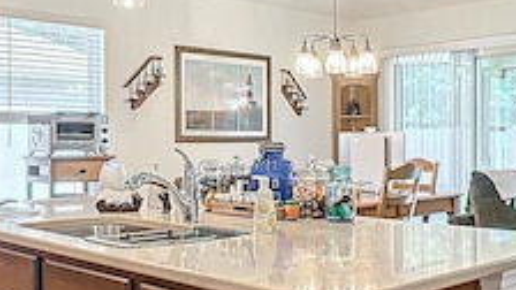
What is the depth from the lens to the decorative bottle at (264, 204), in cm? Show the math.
Opposite edges: (264, 176), (264, 232)
Real span parallel to the image plane ≈ 17.5 cm
Apparent span = 232 - 176 = 56 px
Focal length ≈ 750 px
Distance from the camera = focal length × real span / apparent span = 750 × 17.5 / 56 = 234.4 cm
